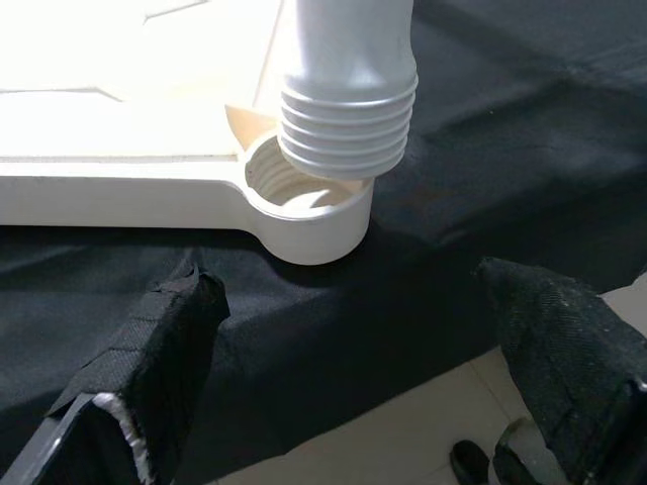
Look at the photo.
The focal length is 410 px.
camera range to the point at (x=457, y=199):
21 centimeters
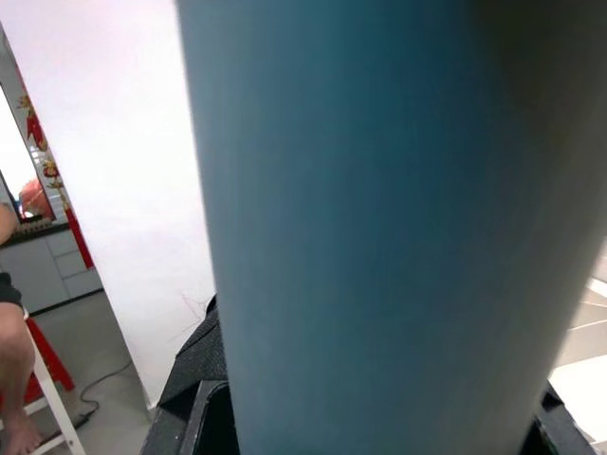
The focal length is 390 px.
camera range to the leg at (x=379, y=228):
5 centimeters
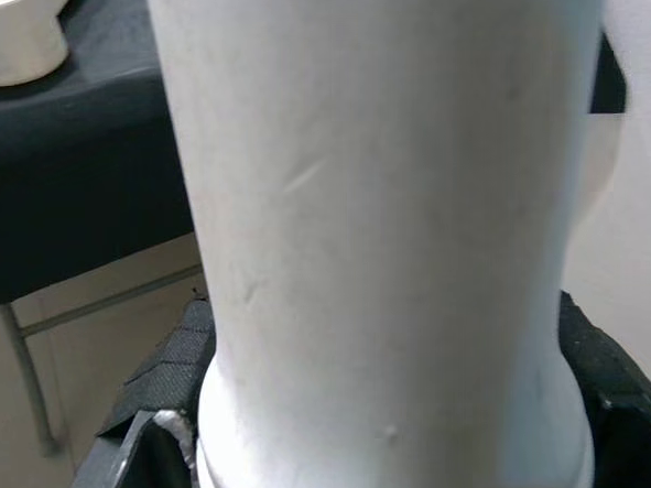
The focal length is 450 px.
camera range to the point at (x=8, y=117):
21 centimeters
